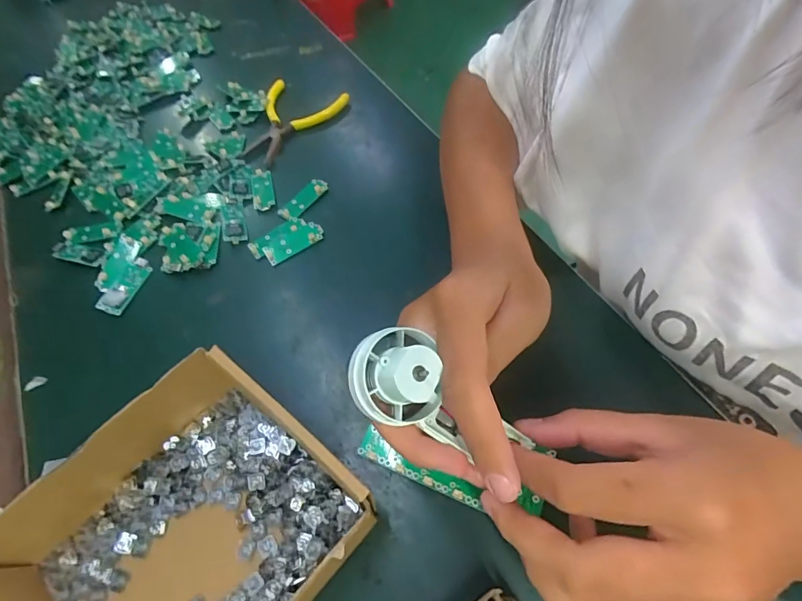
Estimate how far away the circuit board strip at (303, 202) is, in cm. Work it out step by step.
Edges: (283, 218), (325, 181)
Actual span across the view ≈ 5.0 cm
Apparent span = sqrt((325 - 283)^2 + (218 - 181)^2) = 56 px
Focal length ≈ 440 px
Distance from the camera = focal length * actual span / apparent span = 440 * 5.0 / 56 = 39.3 cm
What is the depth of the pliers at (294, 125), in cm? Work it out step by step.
Edges: (239, 156), (348, 94)
Actual span across the view ≈ 13.0 cm
Apparent span = sqrt((348 - 239)^2 + (156 - 94)^2) = 125 px
Distance from the camera = focal length * actual span / apparent span = 440 * 13.0 / 125 = 45.8 cm
